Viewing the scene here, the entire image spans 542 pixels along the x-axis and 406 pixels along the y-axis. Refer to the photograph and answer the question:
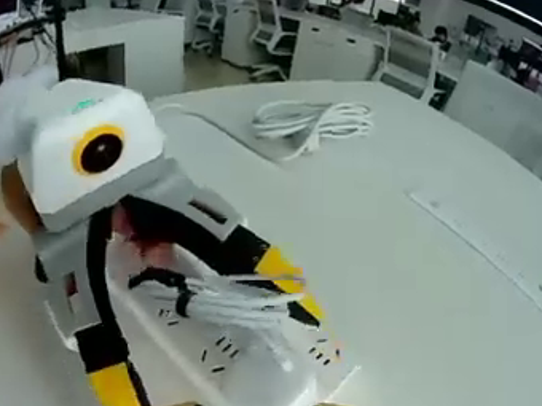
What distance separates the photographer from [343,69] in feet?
8.67

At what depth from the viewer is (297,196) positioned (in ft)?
1.31

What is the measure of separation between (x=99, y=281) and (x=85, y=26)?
7.134 ft

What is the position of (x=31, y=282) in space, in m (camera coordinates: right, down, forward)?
(-0.213, 0.061, 0.238)

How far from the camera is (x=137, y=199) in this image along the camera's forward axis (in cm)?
18.5

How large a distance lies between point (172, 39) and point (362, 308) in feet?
6.88

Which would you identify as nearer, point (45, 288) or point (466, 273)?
point (45, 288)

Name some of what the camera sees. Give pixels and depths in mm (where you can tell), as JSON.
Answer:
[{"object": "strip", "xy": [263, 387]}, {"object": "coil", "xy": [216, 303]}, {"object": "long flush cover", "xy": [487, 252], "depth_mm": 386}]

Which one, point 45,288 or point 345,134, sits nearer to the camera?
point 45,288

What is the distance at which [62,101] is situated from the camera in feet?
0.44

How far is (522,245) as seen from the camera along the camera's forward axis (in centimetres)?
42.1

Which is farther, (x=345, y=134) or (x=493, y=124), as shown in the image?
(x=493, y=124)

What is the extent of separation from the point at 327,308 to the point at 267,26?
3.43 m

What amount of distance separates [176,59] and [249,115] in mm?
1701

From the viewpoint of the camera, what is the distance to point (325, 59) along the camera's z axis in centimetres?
273.1

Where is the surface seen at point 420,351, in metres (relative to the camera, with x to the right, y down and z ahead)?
(0.130, 0.121, 0.248)

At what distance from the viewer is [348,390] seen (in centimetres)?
21.2

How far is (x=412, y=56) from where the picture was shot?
216.2cm
